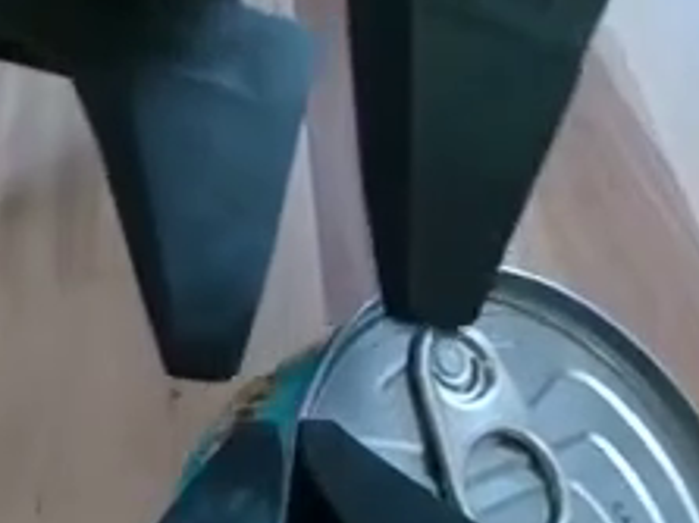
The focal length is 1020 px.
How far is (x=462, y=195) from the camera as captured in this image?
11.6 centimetres

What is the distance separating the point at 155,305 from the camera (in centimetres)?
15.0

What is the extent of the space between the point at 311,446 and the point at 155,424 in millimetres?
98

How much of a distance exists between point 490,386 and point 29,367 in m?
0.100

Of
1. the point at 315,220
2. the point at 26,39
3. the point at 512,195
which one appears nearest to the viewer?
the point at 512,195

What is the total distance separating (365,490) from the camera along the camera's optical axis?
86 mm

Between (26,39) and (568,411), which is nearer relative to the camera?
(568,411)

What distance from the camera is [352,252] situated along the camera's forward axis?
22.4 cm

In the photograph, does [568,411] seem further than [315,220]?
No

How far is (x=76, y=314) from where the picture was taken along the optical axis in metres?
0.202

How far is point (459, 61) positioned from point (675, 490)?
6.4 centimetres

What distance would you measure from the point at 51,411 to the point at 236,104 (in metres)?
0.068

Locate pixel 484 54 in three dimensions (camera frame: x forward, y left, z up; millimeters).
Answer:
(116, -14, 23)

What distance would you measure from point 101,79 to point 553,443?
86mm

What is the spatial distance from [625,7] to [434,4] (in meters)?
0.207

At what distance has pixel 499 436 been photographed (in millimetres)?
128

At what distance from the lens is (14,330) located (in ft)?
0.647

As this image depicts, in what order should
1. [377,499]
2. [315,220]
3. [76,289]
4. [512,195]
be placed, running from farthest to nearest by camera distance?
[315,220], [76,289], [512,195], [377,499]

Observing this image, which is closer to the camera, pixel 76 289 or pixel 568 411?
pixel 568 411

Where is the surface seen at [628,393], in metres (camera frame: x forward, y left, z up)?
(0.142, -0.036, -0.018)

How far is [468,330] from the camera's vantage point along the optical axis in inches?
5.23

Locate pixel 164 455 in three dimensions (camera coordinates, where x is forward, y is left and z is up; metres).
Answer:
(0.184, 0.034, -0.036)

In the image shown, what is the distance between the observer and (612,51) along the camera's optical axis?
0.942 ft
